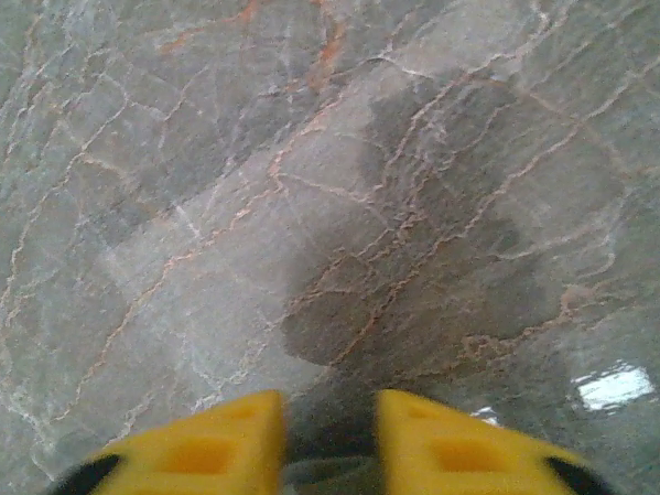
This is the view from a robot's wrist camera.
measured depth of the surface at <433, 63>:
8 cm.
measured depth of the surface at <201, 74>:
9 cm.
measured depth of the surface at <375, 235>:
10 cm.
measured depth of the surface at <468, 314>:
10 cm.
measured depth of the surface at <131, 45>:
10 cm.
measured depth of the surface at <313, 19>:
9 cm.
